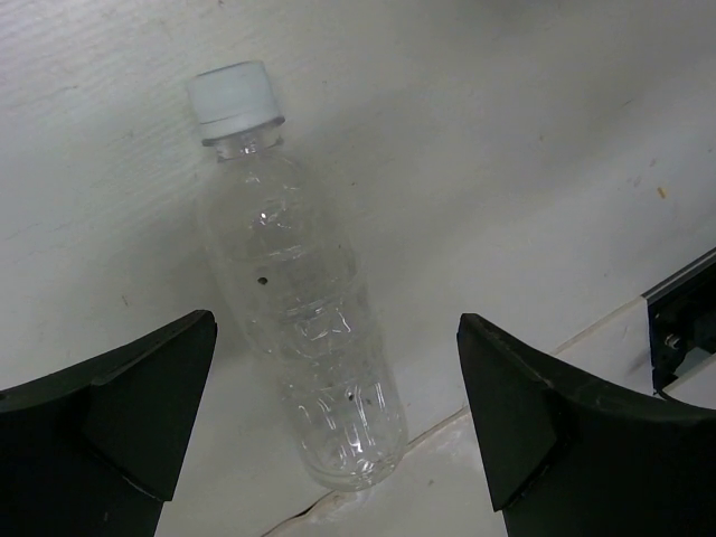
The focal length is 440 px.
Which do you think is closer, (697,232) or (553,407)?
(553,407)

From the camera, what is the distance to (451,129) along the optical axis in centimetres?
23.2

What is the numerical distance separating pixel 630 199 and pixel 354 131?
208mm

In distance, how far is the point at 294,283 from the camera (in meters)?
0.232

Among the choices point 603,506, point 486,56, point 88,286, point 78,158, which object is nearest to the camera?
point 603,506

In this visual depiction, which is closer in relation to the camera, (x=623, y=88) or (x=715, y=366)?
(x=623, y=88)

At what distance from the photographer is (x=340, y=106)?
0.208 m

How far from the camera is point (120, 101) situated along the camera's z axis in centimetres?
17.7

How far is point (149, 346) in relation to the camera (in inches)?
4.30

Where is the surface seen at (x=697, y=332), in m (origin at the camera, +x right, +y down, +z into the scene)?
(0.299, 0.052, 0.374)

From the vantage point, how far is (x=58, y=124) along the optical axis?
0.567 ft

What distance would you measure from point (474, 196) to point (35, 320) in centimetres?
23.3

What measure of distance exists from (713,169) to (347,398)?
12.09 inches

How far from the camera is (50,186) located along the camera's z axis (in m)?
0.180

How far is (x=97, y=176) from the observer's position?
0.185 meters

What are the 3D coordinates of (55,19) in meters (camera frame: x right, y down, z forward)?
(-0.108, -0.093, 0.160)

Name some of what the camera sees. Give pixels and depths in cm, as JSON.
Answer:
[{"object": "tabletop", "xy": [526, 285], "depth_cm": 29.7}]

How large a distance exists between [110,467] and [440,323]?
224mm
